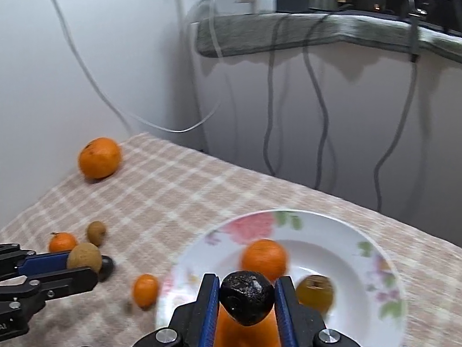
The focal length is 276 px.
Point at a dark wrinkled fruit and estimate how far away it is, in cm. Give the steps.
Location: (247, 297)
Opposite edges: (226, 275), (266, 315)
Size in pixels = √((266 − 226)² + (315 − 275)²) = 57 px
Real size ≈ 2.4 cm
Distance from the camera = focal length × real size / size in pixels = 276 × 2.4 / 57 = 11.6 cm
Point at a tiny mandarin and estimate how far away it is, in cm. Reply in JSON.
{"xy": [145, 289], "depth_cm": 21.4}
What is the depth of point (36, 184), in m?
0.37
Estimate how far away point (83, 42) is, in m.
0.34
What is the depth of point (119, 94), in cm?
44.2
